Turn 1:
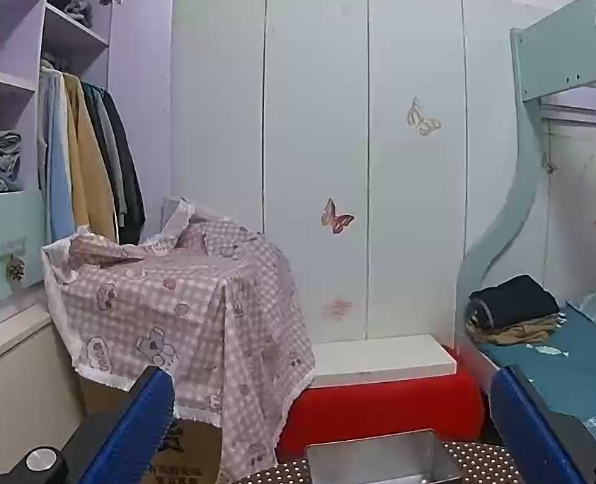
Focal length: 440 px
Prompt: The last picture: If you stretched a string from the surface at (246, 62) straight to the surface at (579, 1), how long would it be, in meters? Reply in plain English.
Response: Approximately 1.22 m.

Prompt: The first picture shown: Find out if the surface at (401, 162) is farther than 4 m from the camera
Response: Nope

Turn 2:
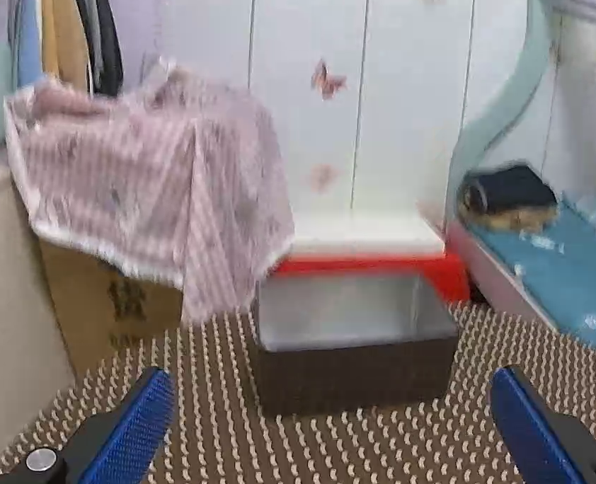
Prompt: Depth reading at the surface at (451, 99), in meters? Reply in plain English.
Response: 1.52 m.

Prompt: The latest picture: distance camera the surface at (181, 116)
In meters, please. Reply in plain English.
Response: 0.90 m or so.

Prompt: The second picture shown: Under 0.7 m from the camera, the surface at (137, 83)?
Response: Nope

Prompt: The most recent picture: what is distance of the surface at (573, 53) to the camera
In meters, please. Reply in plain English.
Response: Looks like 1.41 m.

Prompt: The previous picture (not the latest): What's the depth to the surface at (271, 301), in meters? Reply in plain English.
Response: Roughly 1.30 m from the viewpoint.

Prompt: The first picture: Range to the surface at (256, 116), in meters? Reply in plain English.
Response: The camera is 1.61 m from the surface at (256, 116).

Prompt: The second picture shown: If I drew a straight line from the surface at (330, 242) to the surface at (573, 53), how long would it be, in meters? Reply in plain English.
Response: Roughly 1.27 m in a straight line.

